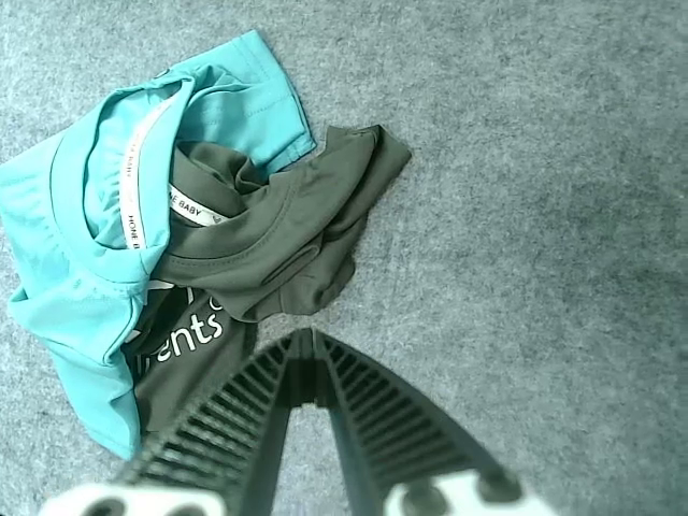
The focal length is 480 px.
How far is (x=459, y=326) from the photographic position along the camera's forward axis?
0.27m

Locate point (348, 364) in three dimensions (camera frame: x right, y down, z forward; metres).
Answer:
(0.002, 0.025, 0.115)

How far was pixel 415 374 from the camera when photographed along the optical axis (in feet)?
0.91

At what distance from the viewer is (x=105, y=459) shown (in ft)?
1.06

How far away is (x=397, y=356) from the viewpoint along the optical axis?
11.08 inches

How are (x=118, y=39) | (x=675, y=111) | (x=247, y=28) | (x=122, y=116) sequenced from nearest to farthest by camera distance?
(x=675, y=111) < (x=122, y=116) < (x=247, y=28) < (x=118, y=39)

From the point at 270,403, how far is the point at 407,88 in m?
0.24

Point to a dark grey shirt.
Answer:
(285, 226)

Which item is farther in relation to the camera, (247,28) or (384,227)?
(247,28)

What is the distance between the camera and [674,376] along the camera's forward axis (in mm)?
247

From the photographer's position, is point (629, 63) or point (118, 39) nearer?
point (629, 63)

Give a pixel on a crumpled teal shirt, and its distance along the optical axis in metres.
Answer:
(65,215), 0.269 metres

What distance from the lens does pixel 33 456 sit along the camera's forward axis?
0.34m

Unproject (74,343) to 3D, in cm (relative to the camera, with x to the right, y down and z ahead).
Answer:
(-14.3, 4.5, 26.0)

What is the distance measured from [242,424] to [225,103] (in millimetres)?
238

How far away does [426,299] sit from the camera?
0.28 m

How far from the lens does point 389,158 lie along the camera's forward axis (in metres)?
0.28

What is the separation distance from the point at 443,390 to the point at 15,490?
0.30 meters

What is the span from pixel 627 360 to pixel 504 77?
17.0 cm
